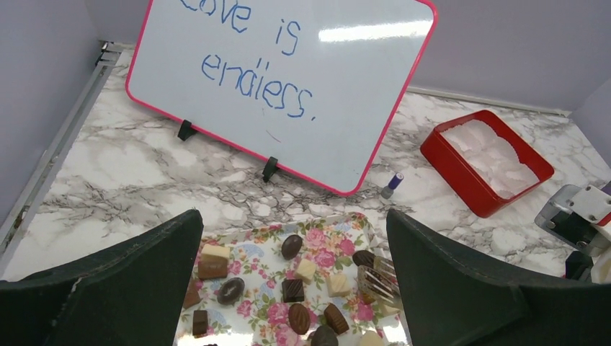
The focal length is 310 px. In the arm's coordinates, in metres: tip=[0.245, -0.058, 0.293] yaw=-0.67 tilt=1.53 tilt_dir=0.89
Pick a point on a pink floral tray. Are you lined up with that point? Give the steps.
Pink floral tray: at (248, 324)
Spot straight below the gripper: (252, 336)
Gap right in the image ≈ -0.006 m
Gap up in the image ≈ 0.013 m
Image right, in the arm's axes = (cos(yaw), sin(yaw)) = (cos(-0.67), sin(-0.67)) = (0.784, -0.621)
Image up, in the arm's axes = (-sin(yaw), cos(yaw)) = (0.621, 0.784)
Move = gap right × image right + gap up × image up = -0.006 × (0.784, -0.621) + 0.013 × (0.621, 0.784) = (0.003, 0.014) m
Target = tip + move = (0.245, -0.058) + (0.003, 0.014) = (0.248, -0.044) m
Distance to move = √(0.003² + 0.014²) = 0.014 m
Lined up (within 0.02 m)? 0.014 < 0.02, so yes
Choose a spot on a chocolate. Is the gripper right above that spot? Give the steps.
Chocolate: at (230, 293)
Spot straight below the gripper: (252, 336)
Gap right in the image ≈ -0.032 m
Gap up in the image ≈ 0.042 m
Image right, in the arm's axes = (cos(yaw), sin(yaw)) = (cos(-0.67), sin(-0.67)) = (0.784, -0.621)
Image up, in the arm's axes = (-sin(yaw), cos(yaw)) = (0.621, 0.784)
Move = gap right × image right + gap up × image up = -0.032 × (0.784, -0.621) + 0.042 × (0.621, 0.784) = (0.001, 0.053) m
Target = tip + move = (0.245, -0.058) + (0.001, 0.053) = (0.246, -0.005) m
Distance to move = √(0.001² + 0.053²) = 0.053 m
Lined up (within 0.02 m)? 0.053 ≥ 0.02, so no
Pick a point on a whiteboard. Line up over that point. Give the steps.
Whiteboard: at (283, 72)
Spot straight below the gripper: (252, 336)
Gap right in the image ≈ 0.004 m
Gap up in the image ≈ 0.336 m
Image right, in the arm's axes = (cos(yaw), sin(yaw)) = (cos(-0.67), sin(-0.67)) = (0.784, -0.621)
Image up, in the arm's axes = (-sin(yaw), cos(yaw)) = (0.621, 0.784)
Move = gap right × image right + gap up × image up = 0.004 × (0.784, -0.621) + 0.336 × (0.621, 0.784) = (0.212, 0.261) m
Target = tip + move = (0.245, -0.058) + (0.212, 0.261) = (0.457, 0.203) m
Distance to move = √(0.212² + 0.261²) = 0.336 m
Lined up before the move (within 0.02 m)? 0.336 ≥ 0.02, so no
